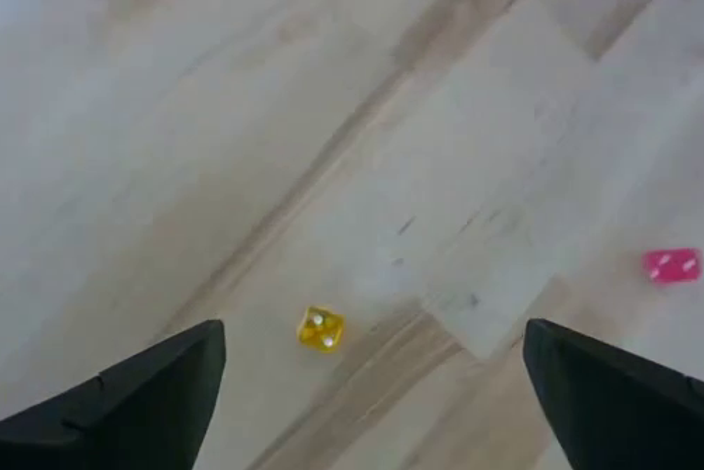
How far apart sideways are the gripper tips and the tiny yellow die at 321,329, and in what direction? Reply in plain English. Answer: Lining my fingers up with the tiny yellow die at 321,329 takes a sideways move of 16mm to the left.
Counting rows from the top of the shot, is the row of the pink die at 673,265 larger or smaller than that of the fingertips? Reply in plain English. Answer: The row number is smaller for the pink die at 673,265.
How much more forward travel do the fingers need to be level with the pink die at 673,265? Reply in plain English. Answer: Only counting the approach direction, the pink die at 673,265 is forward of the fingertip plane by 73mm.
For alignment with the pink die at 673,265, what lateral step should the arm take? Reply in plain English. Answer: Laterally, the pink die at 673,265 lies away from the gripper tips by 126mm to the right.
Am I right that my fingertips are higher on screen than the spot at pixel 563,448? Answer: Yes.
